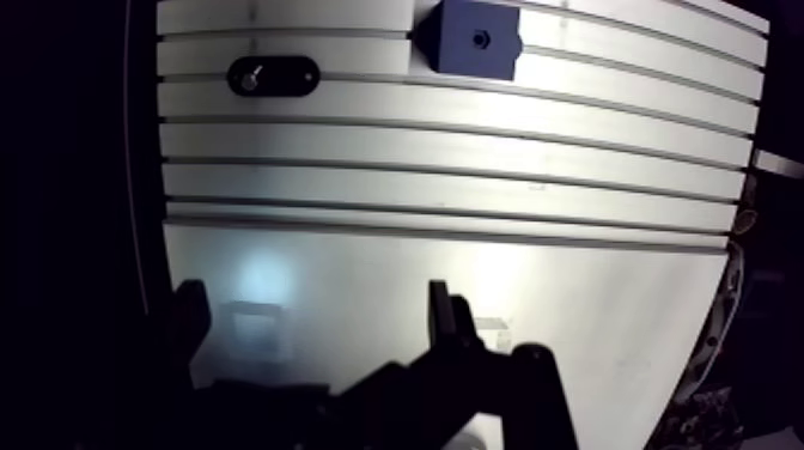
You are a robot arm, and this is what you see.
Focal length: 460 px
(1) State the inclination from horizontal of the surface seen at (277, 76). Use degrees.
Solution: 13 deg
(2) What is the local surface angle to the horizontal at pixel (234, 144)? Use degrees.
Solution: 0 deg
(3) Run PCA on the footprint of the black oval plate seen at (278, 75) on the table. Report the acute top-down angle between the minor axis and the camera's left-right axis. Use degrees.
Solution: 82 deg
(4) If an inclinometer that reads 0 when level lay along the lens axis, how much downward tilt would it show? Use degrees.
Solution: 70 deg
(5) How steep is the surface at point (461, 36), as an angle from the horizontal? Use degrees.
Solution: 3 deg
